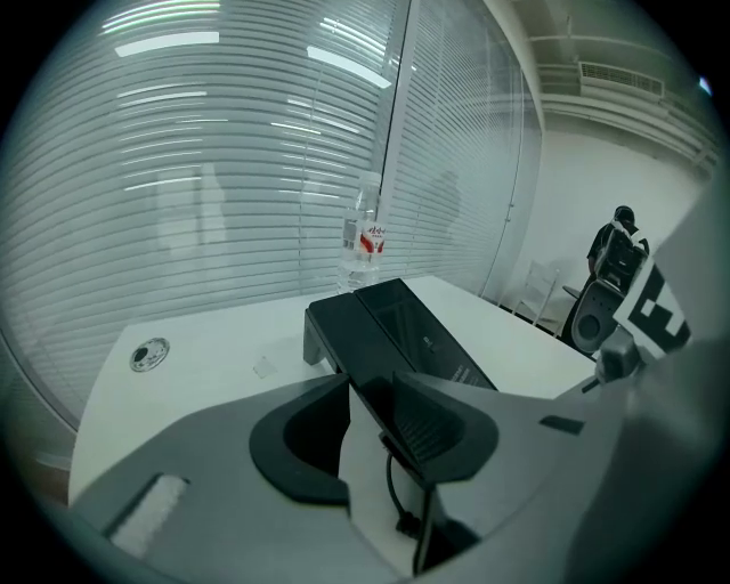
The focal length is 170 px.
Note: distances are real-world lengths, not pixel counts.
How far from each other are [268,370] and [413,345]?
16.8cm

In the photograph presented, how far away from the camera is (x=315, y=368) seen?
0.635 ft

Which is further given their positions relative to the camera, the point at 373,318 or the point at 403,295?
the point at 403,295

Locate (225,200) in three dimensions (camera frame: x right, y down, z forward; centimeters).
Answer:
(-22.9, -14.9, 21.2)

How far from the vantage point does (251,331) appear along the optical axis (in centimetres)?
22.6

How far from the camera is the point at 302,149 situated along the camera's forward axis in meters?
0.243

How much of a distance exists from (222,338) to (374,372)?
23.0 centimetres

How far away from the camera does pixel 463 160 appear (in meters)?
0.476

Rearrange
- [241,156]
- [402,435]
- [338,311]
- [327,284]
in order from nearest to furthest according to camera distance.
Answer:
[402,435], [338,311], [241,156], [327,284]

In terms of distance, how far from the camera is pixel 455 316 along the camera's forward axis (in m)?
0.350

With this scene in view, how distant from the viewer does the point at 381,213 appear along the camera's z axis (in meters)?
0.360

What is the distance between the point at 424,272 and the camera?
2.005 feet

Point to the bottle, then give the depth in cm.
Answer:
(363, 233), 22.9 cm

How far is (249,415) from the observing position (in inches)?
1.89

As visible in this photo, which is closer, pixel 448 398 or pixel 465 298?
pixel 448 398

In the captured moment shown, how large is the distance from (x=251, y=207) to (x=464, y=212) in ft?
2.350

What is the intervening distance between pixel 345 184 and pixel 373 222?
16.2 centimetres

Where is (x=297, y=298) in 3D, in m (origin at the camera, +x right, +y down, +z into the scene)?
(-0.142, 0.013, 0.334)

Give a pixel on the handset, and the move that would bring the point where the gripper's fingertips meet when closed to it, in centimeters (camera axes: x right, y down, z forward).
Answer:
(341, 331), offset (-2.6, -2.6, 0.9)
